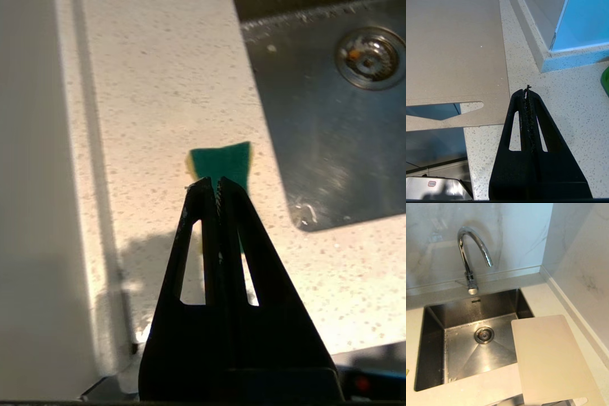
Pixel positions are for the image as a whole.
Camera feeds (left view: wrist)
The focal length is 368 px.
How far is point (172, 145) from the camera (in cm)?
34.2
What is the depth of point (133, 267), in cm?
31.9
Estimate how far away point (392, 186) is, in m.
0.53
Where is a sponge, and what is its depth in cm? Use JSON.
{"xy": [222, 164], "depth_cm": 31.6}
